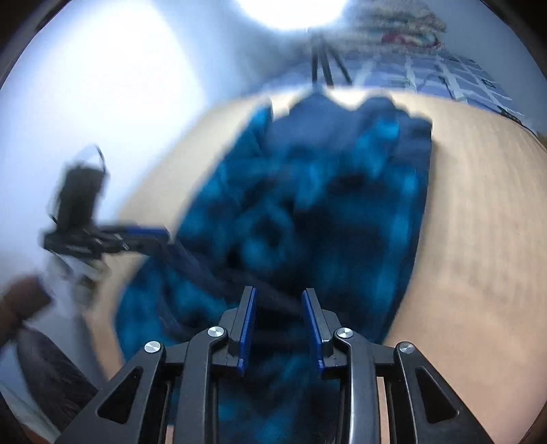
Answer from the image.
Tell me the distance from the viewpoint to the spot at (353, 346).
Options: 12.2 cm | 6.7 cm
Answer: 6.7 cm
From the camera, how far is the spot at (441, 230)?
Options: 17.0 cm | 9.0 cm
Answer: 17.0 cm
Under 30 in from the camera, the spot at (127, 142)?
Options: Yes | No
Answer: Yes
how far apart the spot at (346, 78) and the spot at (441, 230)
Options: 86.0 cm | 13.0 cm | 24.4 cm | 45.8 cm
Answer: 45.8 cm
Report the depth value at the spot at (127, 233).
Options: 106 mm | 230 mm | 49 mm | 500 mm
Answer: 230 mm
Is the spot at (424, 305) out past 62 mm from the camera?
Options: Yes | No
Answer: Yes
